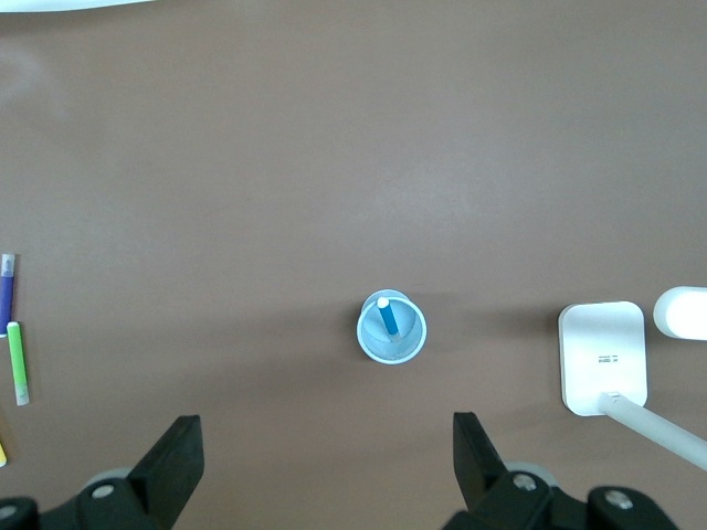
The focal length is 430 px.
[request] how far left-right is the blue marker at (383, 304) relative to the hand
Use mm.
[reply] 50 mm right
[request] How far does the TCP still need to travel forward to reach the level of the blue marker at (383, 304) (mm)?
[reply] 381 mm
